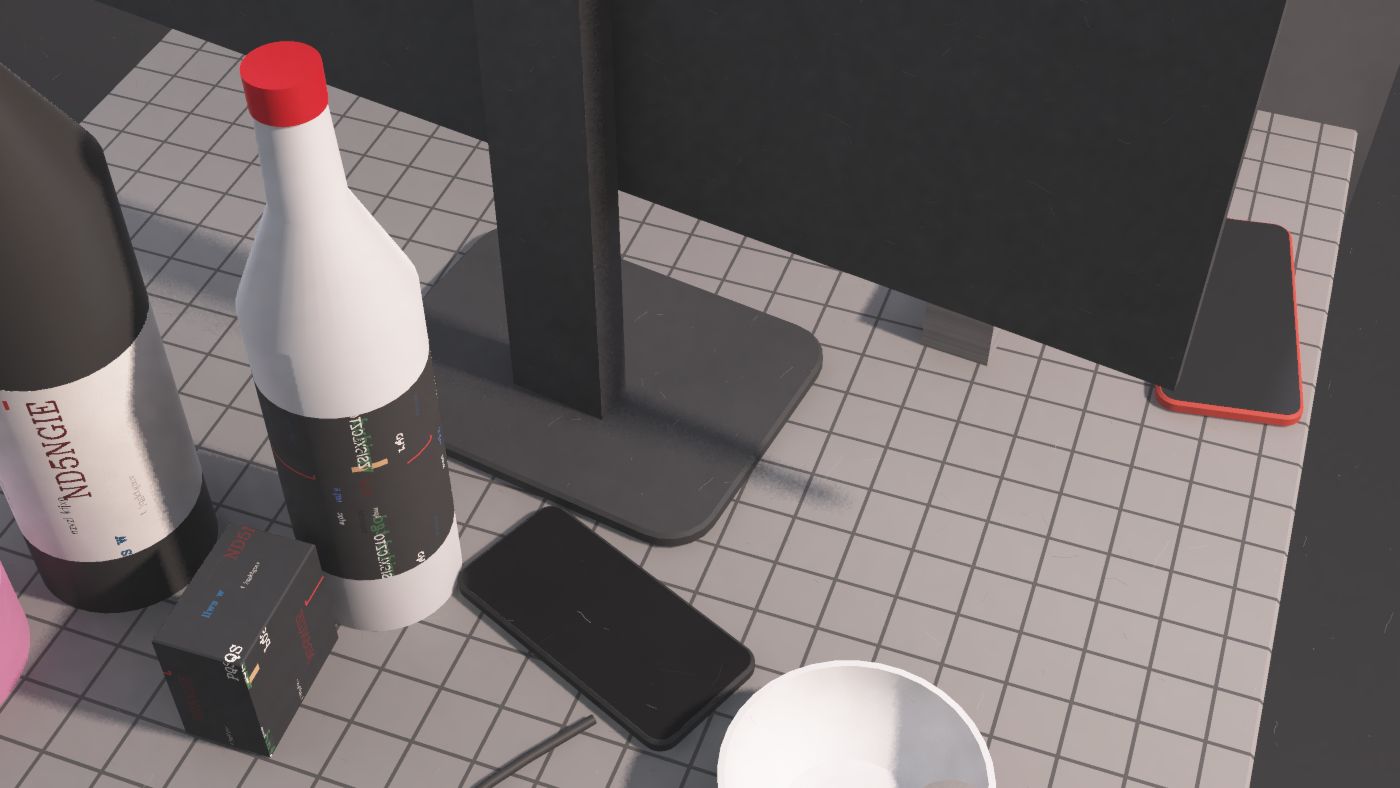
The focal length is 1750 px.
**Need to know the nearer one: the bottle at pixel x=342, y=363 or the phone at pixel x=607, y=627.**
The bottle is nearer.

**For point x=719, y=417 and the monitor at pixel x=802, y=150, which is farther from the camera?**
The farther one is point x=719, y=417.

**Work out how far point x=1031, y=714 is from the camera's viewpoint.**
Somewhere near 80.7 cm.

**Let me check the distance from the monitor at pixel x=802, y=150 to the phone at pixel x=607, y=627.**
Just about 24.4 cm.

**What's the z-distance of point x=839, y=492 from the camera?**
About 89.9 cm from the camera.

